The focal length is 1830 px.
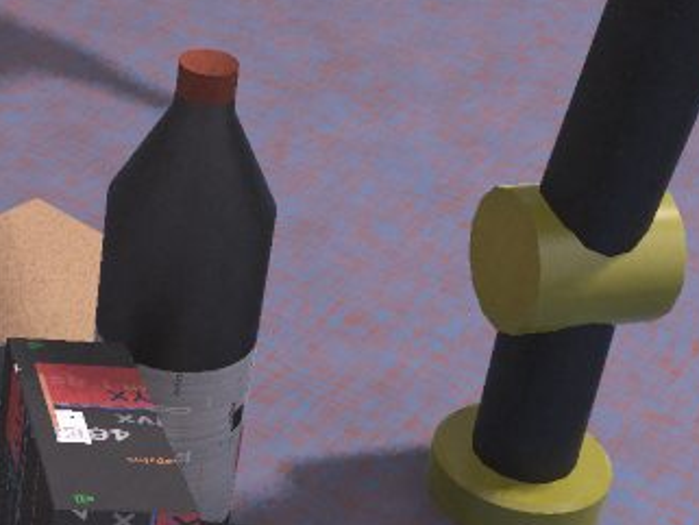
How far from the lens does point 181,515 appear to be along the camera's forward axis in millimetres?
747

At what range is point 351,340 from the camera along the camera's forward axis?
1279 mm

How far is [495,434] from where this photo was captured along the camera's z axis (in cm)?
110.8

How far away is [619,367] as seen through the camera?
1.304 meters

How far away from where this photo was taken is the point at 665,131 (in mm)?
976

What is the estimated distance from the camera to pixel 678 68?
949mm
